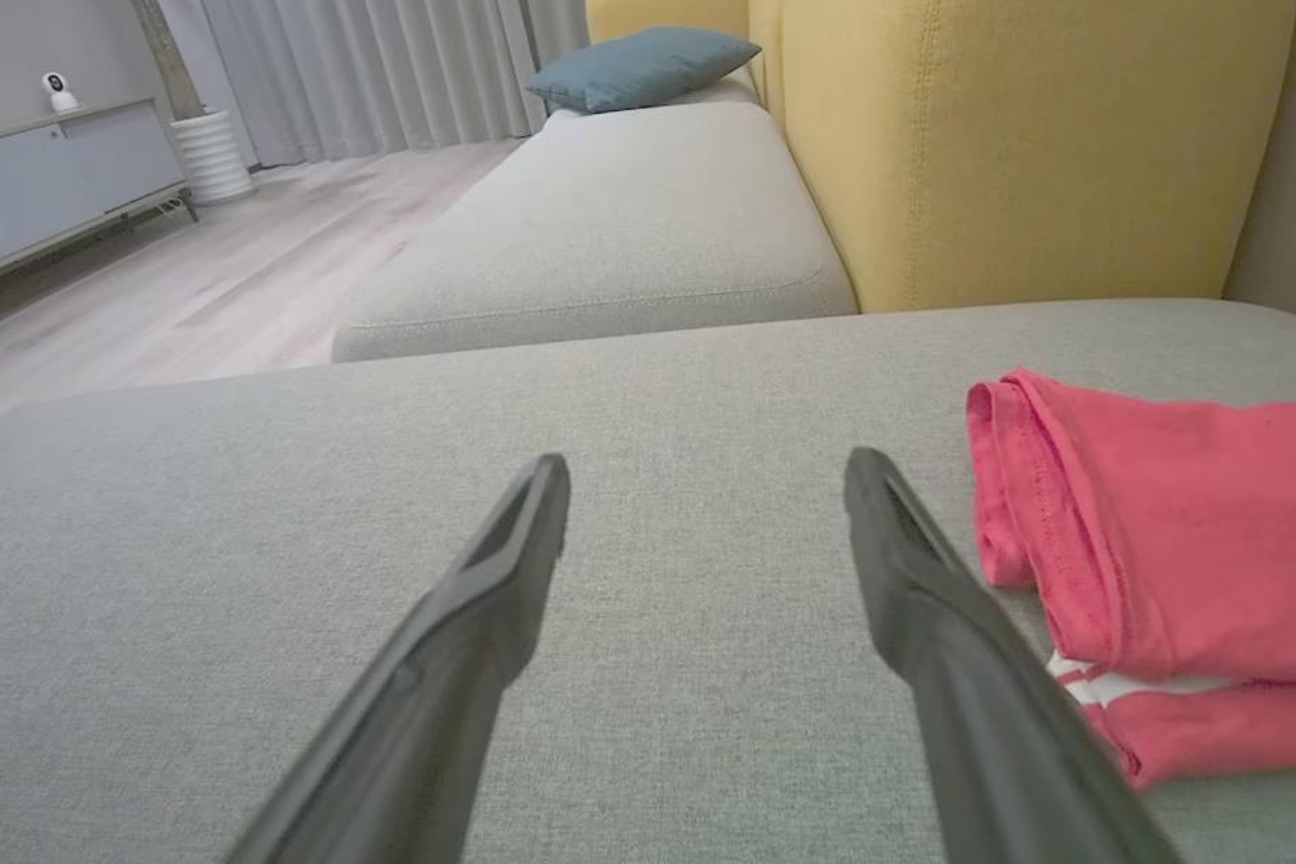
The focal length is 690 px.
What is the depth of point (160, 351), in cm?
160.3
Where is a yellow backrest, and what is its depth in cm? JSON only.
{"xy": [1021, 38], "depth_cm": 49.2}
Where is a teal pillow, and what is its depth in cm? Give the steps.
Location: (631, 73)
Edge pixels: (544, 98), (742, 39)
Size in pixels = √((742 - 544)² + (98 - 39)²) = 207 px
Real size ≈ 52.2 cm
Depth = focal length × real size / size in pixels = 690 × 52.2 / 207 = 174.0 cm
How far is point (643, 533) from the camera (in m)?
0.305
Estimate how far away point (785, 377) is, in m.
0.413
